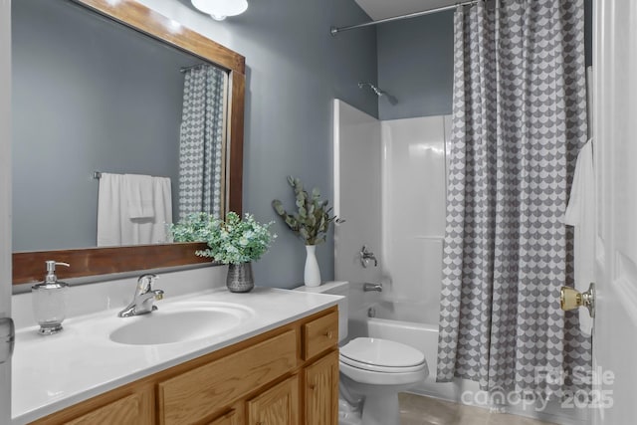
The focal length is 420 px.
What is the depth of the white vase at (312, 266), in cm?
225.2
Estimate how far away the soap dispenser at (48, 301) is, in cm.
109.4
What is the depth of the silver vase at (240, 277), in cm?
165.2
